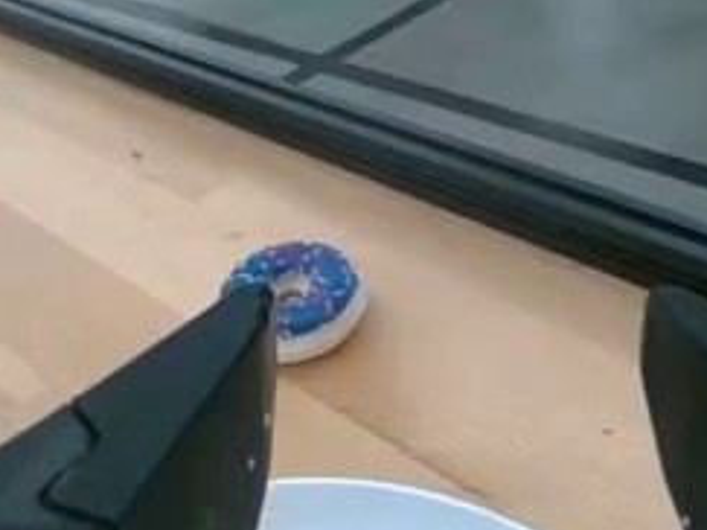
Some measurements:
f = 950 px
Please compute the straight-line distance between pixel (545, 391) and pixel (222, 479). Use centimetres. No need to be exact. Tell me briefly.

Straight-line distance, pixel (545, 391) to pixel (222, 479): 21 cm.

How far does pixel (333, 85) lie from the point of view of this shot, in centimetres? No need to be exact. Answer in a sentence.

The range from the camera to pixel (333, 85) is 231 cm.

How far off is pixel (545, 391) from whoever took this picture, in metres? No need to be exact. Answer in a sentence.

Pixel (545, 391) sits 0.28 m from the camera.

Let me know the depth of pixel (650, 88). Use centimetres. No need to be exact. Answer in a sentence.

The camera sees pixel (650, 88) at a depth of 210 cm.

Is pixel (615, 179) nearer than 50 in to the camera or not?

no

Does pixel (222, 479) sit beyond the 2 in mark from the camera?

yes

